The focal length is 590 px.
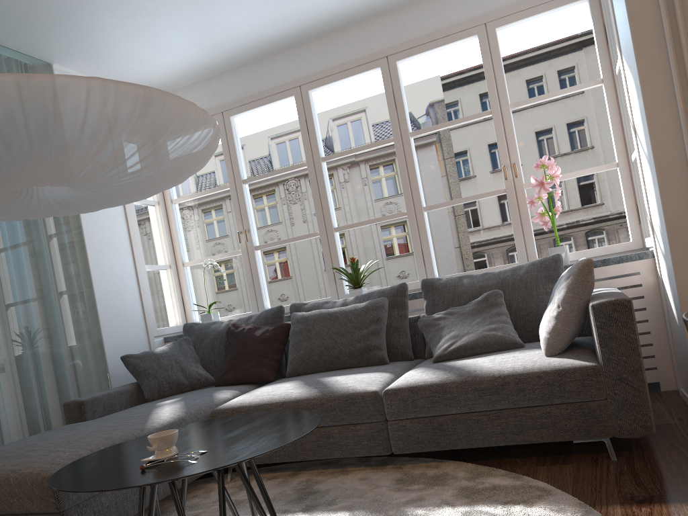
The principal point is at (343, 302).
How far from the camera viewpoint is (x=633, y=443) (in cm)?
260

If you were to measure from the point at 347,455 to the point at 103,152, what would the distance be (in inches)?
67.0

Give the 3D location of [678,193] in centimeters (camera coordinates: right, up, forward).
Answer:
(155, 51, 276)

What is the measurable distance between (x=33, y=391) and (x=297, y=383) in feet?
5.24

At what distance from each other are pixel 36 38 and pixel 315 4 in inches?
69.6

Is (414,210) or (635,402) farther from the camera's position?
(414,210)

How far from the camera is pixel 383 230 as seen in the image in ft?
200

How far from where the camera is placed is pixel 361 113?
60.4 m

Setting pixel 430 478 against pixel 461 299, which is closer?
pixel 430 478

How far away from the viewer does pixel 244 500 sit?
275 cm

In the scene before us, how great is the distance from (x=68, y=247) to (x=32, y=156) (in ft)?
7.17

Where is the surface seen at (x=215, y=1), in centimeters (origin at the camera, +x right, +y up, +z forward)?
(-79, 185, 365)

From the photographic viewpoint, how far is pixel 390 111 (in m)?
4.19

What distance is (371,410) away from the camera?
2766 mm

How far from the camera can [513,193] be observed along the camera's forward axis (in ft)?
12.9

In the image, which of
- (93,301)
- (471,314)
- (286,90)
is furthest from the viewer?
(286,90)

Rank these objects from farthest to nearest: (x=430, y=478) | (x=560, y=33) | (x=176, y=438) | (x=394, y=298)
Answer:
(x=560, y=33) > (x=394, y=298) > (x=430, y=478) > (x=176, y=438)

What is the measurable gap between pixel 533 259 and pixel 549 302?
111 cm

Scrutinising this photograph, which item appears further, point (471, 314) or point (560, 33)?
point (560, 33)

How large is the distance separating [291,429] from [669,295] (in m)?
2.24

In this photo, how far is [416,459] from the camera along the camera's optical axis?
9.56 feet

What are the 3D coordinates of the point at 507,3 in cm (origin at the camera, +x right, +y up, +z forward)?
(106, 195, 387)

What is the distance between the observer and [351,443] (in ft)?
9.23
